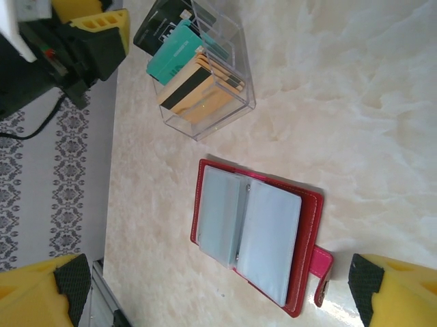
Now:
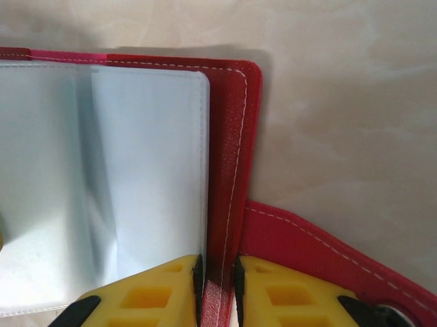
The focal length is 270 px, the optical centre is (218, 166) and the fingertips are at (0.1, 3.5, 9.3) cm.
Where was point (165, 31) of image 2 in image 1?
[284, 170]
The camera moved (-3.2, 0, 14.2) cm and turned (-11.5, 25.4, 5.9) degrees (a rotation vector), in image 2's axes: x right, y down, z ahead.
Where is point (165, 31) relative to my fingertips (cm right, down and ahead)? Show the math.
Match in image 1: (284, 170)
Lens distortion: small
Corrected for the turn = (284, 170) rotated by (11.5, -25.4, -5.9) degrees = (159, 114)
Disparity in y = 114 − 31 = 83 px
Pixels from centre = 114 − 166 = -52 px
Depth = (focal length × move down − pixels from centre × move ahead) / disparity = (270 × 0 − (-52) × 14.2) / 83 = (0 − (-738.4)) / 83 = 738.4 / 83 = 8.9 cm
Right of the camera = (x − centre x) × depth / focal length = (165 − 218) × 8.9 / 270 = -1.7 cm
Down from the camera = (y − centre y) × depth / focal length = (31 − 166) × 8.9 / 270 = -4.5 cm
Offset = (right, down, depth) − fingertips = (-1.7, -4.5, 8.9) − (0.1, 3.5, 9.3) = (-1.8, -8.0, -0.4) cm
Would the fingertips close on that exact spot? no
